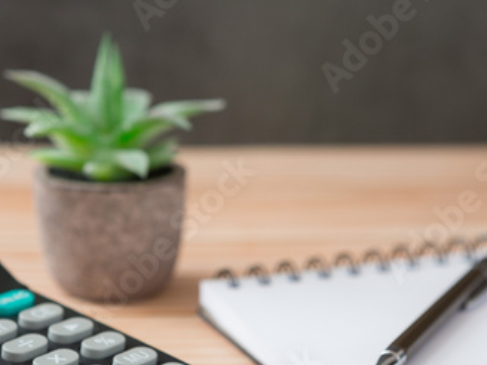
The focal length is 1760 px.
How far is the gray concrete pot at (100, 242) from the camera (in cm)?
75.1
